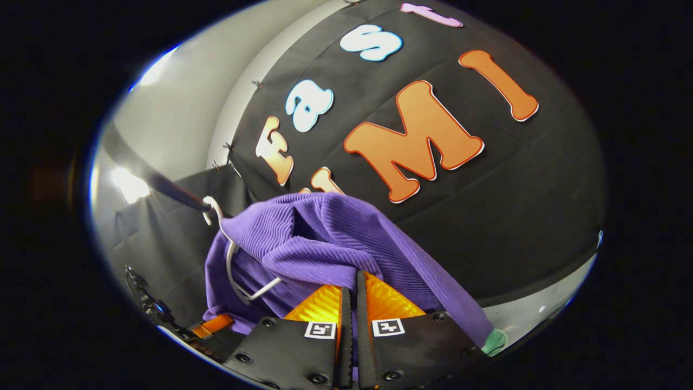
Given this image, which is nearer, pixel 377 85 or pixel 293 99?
pixel 377 85

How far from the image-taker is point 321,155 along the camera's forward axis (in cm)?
58.6

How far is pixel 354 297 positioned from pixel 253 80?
1.11m

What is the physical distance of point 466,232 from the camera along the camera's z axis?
49.9 cm

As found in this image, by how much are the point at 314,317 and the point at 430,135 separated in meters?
0.51

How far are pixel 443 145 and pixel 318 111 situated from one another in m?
0.44

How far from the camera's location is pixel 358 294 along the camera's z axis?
94mm

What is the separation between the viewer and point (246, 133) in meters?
0.70

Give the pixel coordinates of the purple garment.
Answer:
(330, 238)

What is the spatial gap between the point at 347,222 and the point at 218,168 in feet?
3.58

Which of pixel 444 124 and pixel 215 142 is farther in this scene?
pixel 215 142

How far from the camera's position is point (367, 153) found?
51.6 cm

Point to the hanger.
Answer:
[229, 266]

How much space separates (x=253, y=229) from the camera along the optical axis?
14.1 centimetres

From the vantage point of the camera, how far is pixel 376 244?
130 millimetres

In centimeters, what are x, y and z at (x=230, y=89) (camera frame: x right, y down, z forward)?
(-78.4, -82.8, 70.9)

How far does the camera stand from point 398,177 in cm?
50.9

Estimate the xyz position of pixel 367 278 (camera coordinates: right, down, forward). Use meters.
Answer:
(0.014, 0.066, 0.116)

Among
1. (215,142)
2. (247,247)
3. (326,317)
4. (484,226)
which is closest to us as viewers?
(326,317)
